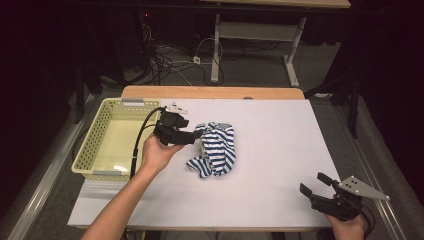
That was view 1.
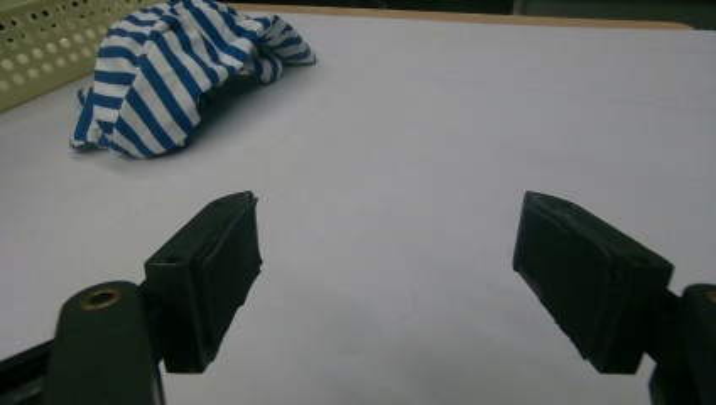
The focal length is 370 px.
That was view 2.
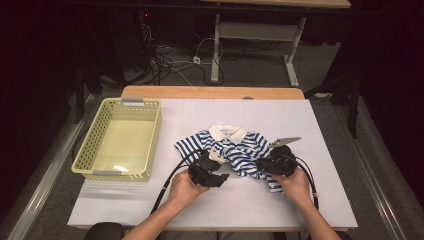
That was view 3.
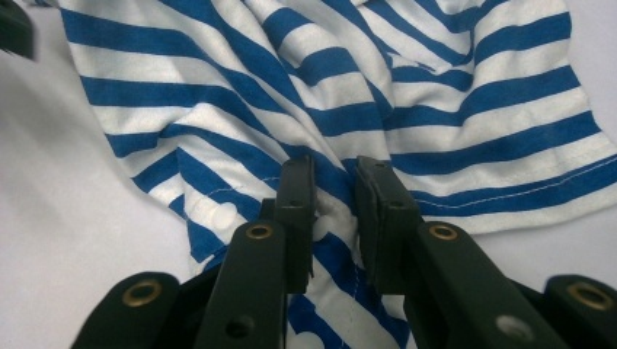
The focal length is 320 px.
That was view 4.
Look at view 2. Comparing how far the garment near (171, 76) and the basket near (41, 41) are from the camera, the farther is the basket.
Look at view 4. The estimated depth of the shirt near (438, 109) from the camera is 0.111 meters.
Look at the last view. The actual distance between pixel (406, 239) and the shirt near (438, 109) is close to 0.058 meters.
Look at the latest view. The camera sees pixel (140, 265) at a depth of 0.119 meters.
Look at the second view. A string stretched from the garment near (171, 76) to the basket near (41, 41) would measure 0.244 meters.
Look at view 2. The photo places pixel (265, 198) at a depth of 0.228 meters.
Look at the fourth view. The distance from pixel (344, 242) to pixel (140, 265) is 0.080 meters.
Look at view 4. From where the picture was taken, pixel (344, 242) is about 0.093 meters away.
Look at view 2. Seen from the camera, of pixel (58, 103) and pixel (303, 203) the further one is pixel (58, 103).
